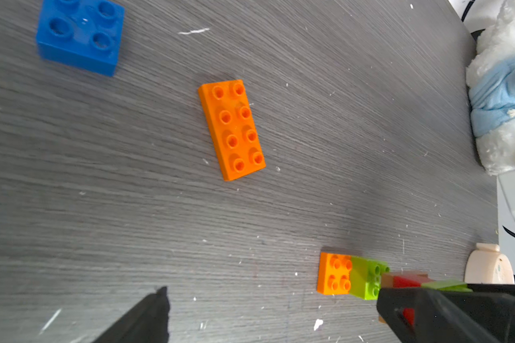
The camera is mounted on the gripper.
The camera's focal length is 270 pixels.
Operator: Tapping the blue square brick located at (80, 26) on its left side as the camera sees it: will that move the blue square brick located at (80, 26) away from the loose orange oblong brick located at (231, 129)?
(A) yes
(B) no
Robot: B
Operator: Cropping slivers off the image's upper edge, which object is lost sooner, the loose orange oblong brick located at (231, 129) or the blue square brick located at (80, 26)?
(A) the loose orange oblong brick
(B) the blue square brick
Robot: B
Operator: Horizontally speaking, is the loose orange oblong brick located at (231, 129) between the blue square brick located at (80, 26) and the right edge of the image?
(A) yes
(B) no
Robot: A
